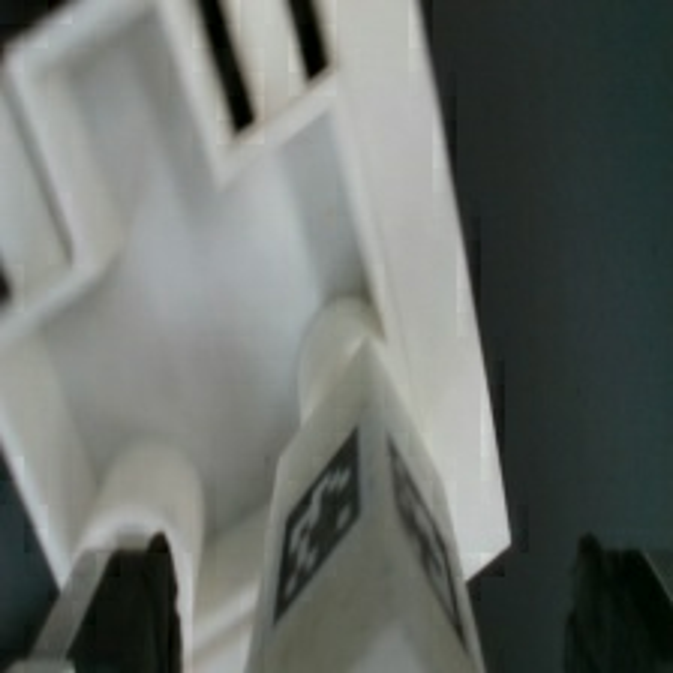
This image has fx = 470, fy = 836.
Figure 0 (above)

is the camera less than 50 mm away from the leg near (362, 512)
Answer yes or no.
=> no
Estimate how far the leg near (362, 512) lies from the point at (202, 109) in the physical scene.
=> 69 mm
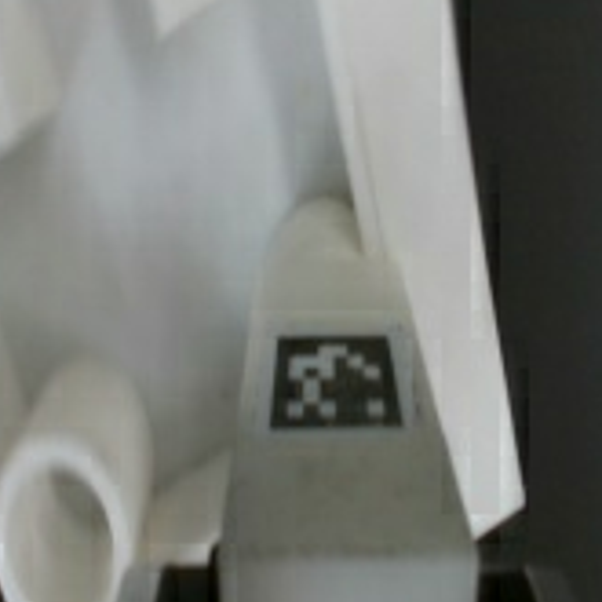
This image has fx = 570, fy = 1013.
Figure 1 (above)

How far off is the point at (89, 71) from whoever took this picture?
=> 144 mm
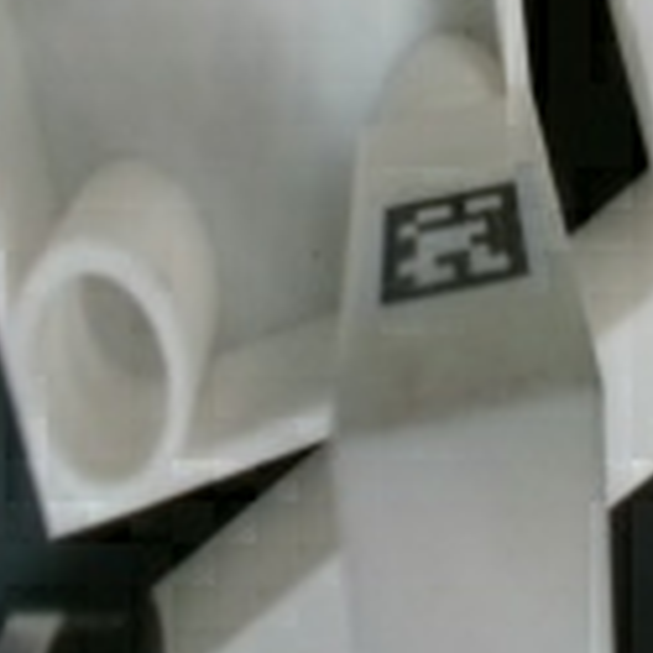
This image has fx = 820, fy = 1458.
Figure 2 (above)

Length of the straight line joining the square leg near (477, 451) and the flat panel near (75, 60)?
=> 115 mm
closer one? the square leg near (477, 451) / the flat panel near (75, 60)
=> the square leg
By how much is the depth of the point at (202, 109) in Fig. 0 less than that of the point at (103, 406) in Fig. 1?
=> 30 mm
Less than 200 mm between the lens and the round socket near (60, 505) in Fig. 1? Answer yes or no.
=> yes
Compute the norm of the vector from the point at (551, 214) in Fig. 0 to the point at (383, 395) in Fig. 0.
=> 87 mm
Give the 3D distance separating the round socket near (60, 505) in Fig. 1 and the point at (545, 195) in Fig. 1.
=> 141 mm
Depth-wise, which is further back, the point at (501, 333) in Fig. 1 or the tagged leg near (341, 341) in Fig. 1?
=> the point at (501, 333) in Fig. 1
